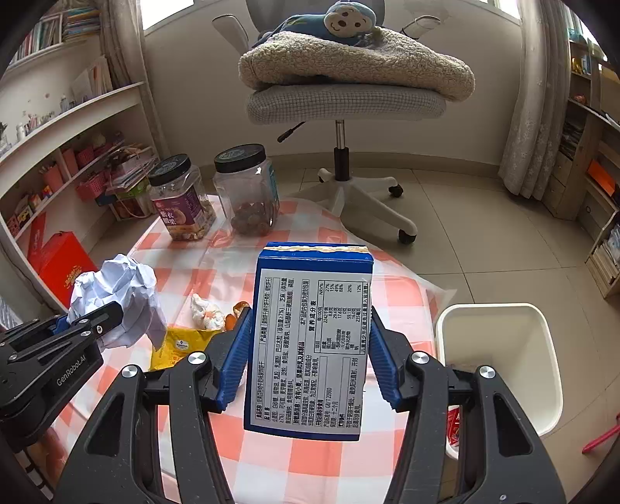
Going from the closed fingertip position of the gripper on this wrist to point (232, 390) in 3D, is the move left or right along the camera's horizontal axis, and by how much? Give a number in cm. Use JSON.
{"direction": "left", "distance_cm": 3.0}

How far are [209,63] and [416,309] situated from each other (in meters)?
1.366

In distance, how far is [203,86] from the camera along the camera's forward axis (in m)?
0.947

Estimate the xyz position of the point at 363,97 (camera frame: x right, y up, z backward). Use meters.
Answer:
(0.103, 0.302, -0.385)

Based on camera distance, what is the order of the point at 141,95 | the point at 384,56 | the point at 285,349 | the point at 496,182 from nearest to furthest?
the point at 285,349, the point at 384,56, the point at 141,95, the point at 496,182

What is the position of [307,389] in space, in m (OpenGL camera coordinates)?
(-0.001, -0.060, -0.093)

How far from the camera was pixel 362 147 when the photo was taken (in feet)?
3.868

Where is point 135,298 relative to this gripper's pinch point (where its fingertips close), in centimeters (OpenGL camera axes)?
(-13.2, 0.3, -1.3)

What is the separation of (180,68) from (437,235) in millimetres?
1498

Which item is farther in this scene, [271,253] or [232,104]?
[232,104]

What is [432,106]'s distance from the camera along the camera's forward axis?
401 millimetres

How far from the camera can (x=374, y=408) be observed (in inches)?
8.72

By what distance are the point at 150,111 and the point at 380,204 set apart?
4.287 feet

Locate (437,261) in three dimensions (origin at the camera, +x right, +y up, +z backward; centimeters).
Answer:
(41.9, -2.8, -71.0)

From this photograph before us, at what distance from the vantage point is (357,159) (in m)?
1.225

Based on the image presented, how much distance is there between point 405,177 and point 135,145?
4.976 ft

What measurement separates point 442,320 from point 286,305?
0.276 m

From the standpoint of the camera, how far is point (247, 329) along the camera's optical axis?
10.2cm

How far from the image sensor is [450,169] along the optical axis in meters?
1.157

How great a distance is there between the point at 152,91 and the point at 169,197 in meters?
1.175

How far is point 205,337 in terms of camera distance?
0.926ft

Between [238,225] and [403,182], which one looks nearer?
[238,225]

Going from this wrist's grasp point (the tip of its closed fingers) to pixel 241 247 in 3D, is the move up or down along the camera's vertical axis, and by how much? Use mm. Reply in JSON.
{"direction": "up", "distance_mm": 48}

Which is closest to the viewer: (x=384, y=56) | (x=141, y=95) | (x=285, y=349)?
(x=285, y=349)

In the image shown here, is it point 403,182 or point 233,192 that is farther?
point 403,182

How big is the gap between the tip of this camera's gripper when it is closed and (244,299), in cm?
25.0

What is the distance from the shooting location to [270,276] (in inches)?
4.43
